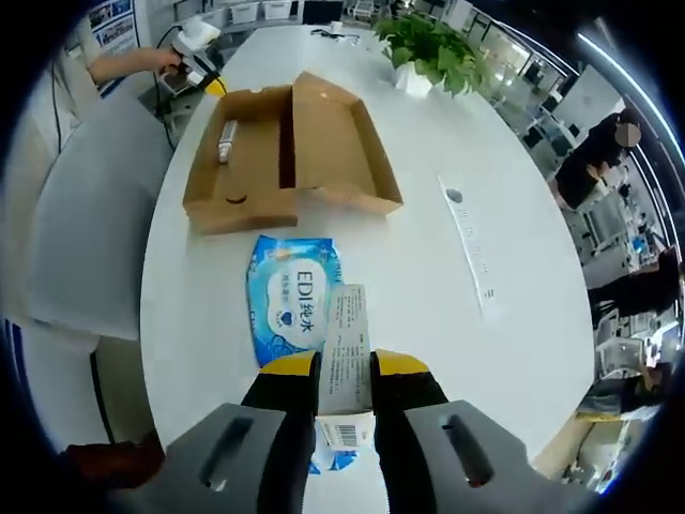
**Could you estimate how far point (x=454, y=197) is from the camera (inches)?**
16.5

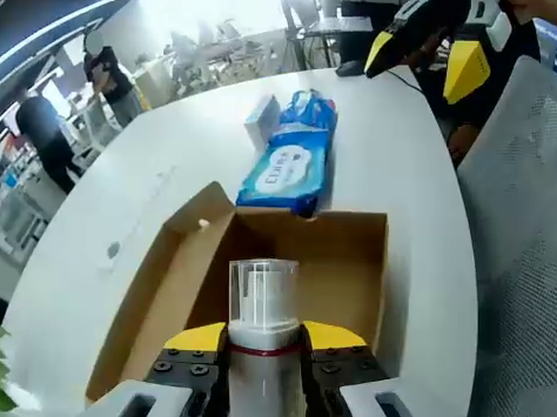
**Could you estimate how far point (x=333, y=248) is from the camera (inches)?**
10.4

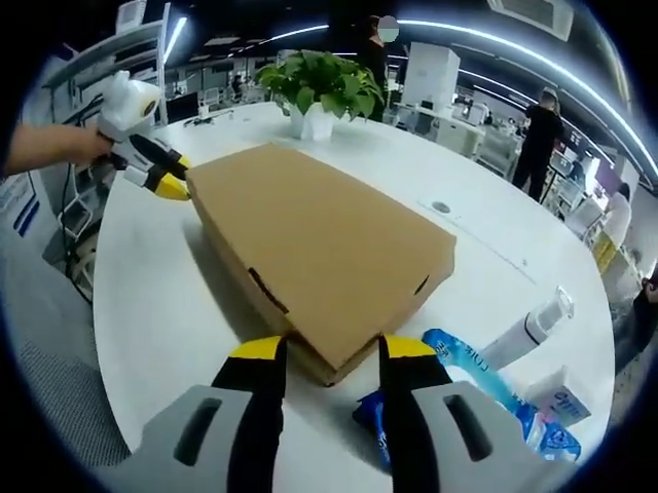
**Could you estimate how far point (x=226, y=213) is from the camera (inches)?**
6.6

